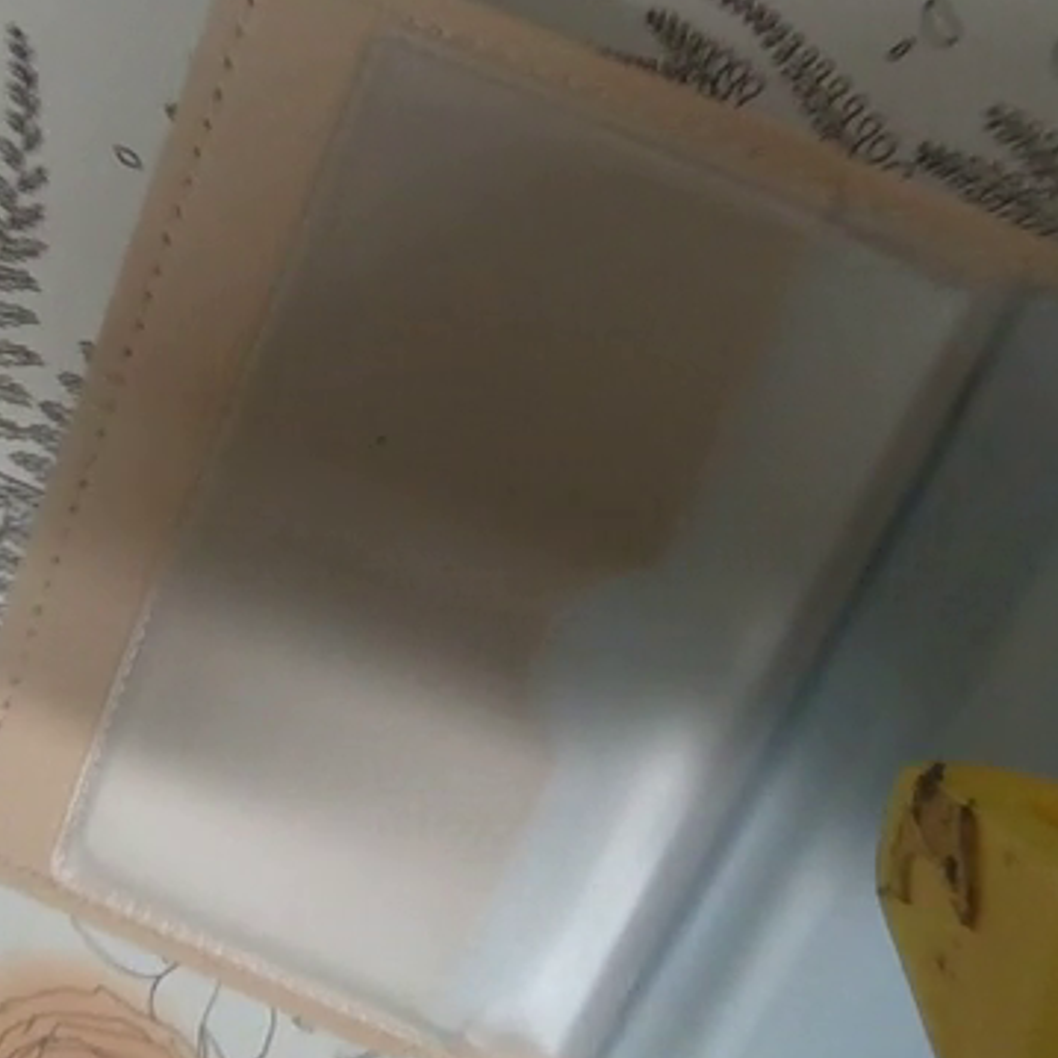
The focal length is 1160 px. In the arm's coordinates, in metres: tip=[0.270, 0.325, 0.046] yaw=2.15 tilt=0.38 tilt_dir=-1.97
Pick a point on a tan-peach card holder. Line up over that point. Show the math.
Tan-peach card holder: pixel (299, 567)
Going straight down, the gripper lands at: (427, 714)
Gap right in the picture ≈ -0.013 m
Gap up in the picture ≈ 0.015 m
Picture right, in the arm's axes = (cos(yaw), sin(yaw)) = (cos(2.15), sin(2.15)) = (-0.547, 0.837)
Picture up, in the arm's axes = (-sin(yaw), cos(yaw)) = (-0.837, -0.547)
Move = gap right × picture right + gap up × picture up = -0.013 × (-0.547, 0.837) + 0.015 × (-0.837, -0.547) = (-0.005, -0.019) m
Goal = tip + move = (0.270, 0.325) + (-0.005, -0.019) = (0.265, 0.306) m
Length of the move = √((-0.005)² + (-0.019)²) = 0.01965 m
Lined up before moving (within 0.02 m)? 0.01965 < 0.02, so yes
